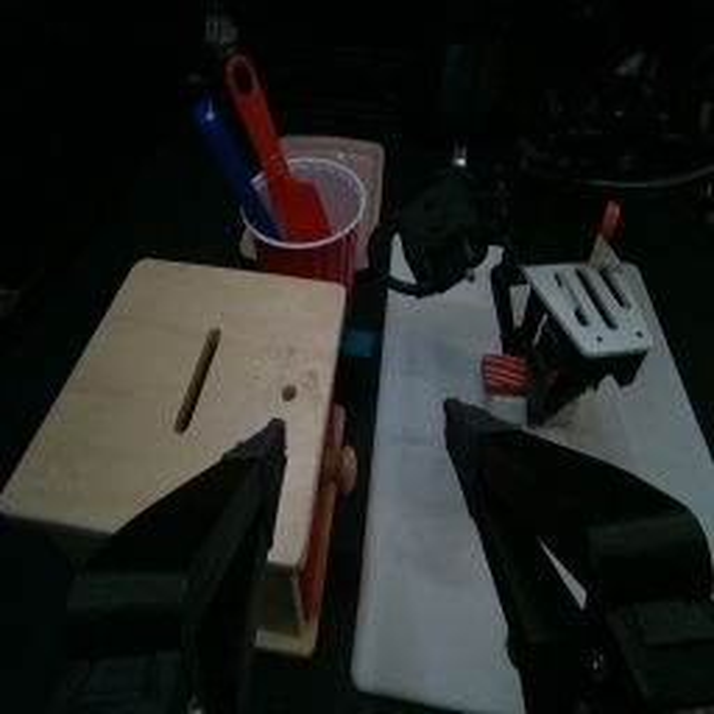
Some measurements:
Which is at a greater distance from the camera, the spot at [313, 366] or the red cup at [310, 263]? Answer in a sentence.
Of the spot at [313, 366] and the red cup at [310, 263], the one with the larger depth is the red cup at [310, 263].
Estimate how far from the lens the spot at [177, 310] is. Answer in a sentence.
The range from the camera to the spot at [177, 310] is 27.9 centimeters.
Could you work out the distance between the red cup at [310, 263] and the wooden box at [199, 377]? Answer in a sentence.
A string stretched from the red cup at [310, 263] to the wooden box at [199, 377] would measure 11.4 centimeters.
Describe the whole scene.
In a dimly lit workspace, a wooden box with a slot in its top sits on the left, with a red cup holding utensils behind it. On the right is a white board with a slotted spatula head, a small red striped block and a black object on or near it. Two dark gripper fingers reach in from the bottom of the photo.
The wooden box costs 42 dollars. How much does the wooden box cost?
42 dollars
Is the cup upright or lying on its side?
The cup is upright.
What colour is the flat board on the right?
The board is white.
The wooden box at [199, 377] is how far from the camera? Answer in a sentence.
The wooden box at [199, 377] appears at a camera distance of 25.6 centimeters.
